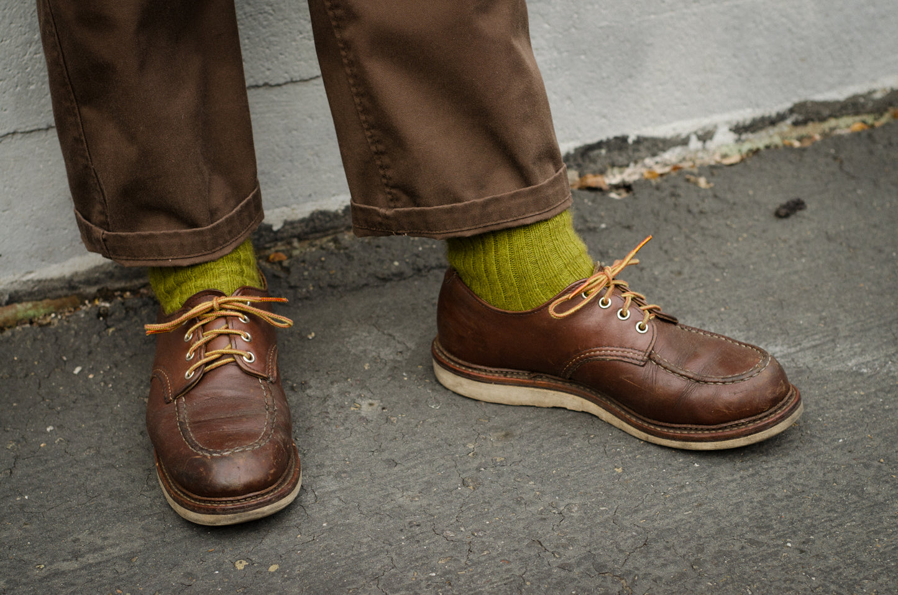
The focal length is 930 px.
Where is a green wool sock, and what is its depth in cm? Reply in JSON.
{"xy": [521, 262], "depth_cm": 73.2}
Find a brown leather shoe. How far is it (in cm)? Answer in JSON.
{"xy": [613, 365], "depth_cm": 73.2}
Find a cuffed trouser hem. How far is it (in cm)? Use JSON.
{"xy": [468, 212], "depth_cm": 70.5}
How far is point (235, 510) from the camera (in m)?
0.657
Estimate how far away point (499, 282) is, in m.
0.744
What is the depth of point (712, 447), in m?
0.710
